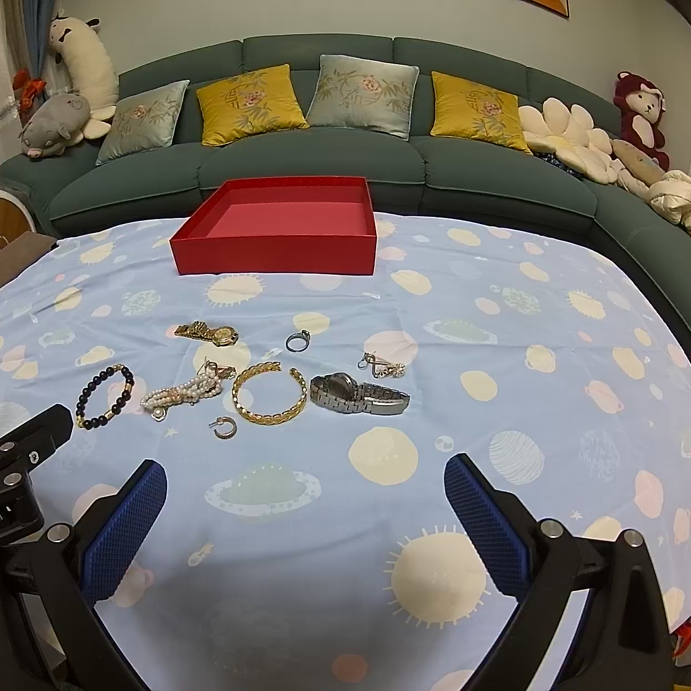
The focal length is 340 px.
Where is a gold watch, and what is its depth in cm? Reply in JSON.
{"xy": [208, 333], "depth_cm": 31.6}
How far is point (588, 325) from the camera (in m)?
0.300
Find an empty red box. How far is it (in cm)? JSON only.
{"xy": [275, 252], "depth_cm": 36.4}
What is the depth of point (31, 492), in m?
0.077
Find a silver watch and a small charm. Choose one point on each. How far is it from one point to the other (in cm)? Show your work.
Silver watch: pixel (358, 393), depth ≈ 24.5 cm
Small charm: pixel (383, 367), depth ≈ 27.7 cm
Difference across the image ≈ 3.2 cm
Depth difference = 27.7 − 24.5 = 3.2 cm
Straight-line distance = √(difference across the image² + depth difference²) = √(3.2² + 3.2²) = 4.5 cm
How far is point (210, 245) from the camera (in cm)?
36.5
